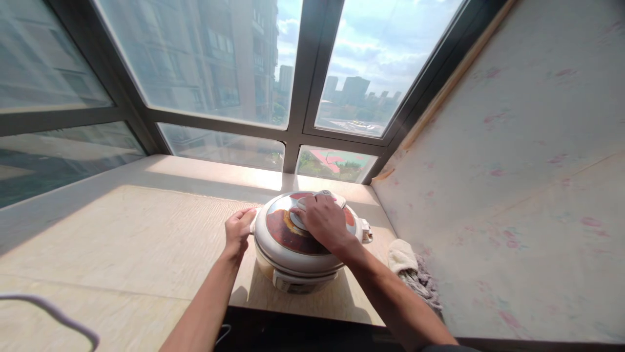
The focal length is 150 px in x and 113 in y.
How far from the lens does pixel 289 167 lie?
0.933 metres

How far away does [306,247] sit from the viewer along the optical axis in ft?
0.945

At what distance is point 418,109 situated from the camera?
64.2 centimetres

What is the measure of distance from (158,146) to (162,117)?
23.6 centimetres

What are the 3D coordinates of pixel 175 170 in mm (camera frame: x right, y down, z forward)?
(-729, -45, 824)

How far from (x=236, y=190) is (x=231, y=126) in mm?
450

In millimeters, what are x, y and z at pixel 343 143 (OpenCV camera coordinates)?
(177, -231, 790)

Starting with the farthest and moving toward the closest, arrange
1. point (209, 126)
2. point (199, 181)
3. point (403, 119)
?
point (209, 126) → point (199, 181) → point (403, 119)

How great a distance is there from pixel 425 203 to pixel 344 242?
45.3 cm

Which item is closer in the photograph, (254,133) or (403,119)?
(403,119)

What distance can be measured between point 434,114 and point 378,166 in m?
0.386

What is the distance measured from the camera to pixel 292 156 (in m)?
0.875

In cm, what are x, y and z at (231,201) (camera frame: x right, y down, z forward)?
(-34.9, 14.6, 67.3)

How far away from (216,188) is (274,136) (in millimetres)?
444

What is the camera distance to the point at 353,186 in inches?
36.54

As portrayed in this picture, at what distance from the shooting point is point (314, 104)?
0.680 meters

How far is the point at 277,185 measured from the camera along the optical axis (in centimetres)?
79.6

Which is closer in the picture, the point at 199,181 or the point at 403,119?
the point at 403,119

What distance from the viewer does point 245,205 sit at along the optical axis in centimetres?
66.6

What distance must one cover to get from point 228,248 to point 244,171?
0.701 metres

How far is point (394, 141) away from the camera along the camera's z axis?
756 millimetres

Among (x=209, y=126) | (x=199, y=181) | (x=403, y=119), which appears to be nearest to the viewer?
(x=403, y=119)
